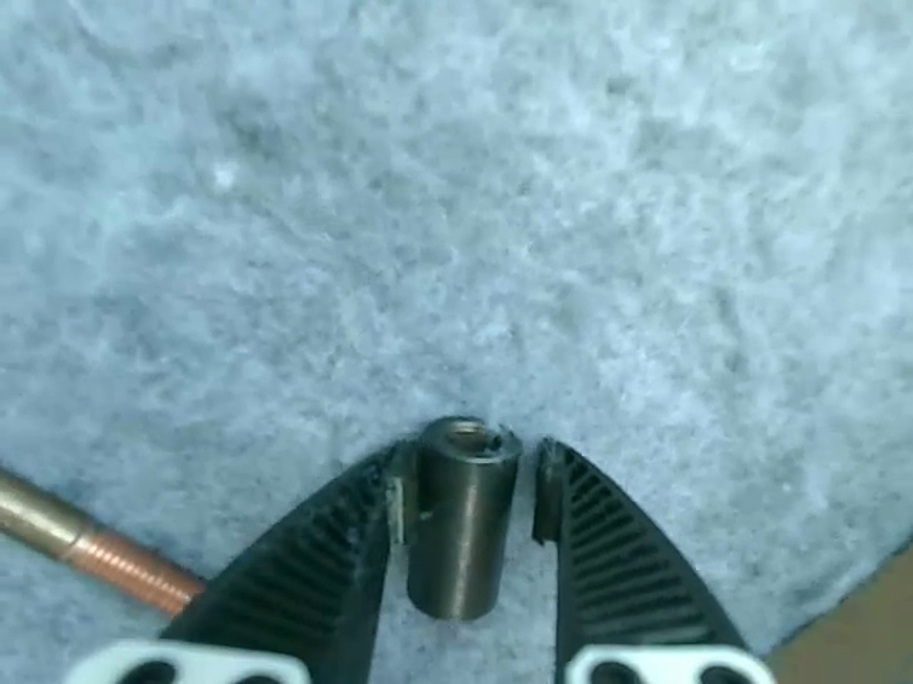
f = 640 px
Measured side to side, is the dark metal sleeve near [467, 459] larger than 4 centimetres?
no
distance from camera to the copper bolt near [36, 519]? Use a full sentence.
The copper bolt near [36, 519] is at a depth of 11.8 centimetres.
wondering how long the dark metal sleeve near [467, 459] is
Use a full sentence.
The overall length of the dark metal sleeve near [467, 459] works out to 3.5 centimetres.
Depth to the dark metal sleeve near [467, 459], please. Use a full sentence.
Seen from the camera, the dark metal sleeve near [467, 459] lies at a depth of 10.6 centimetres.
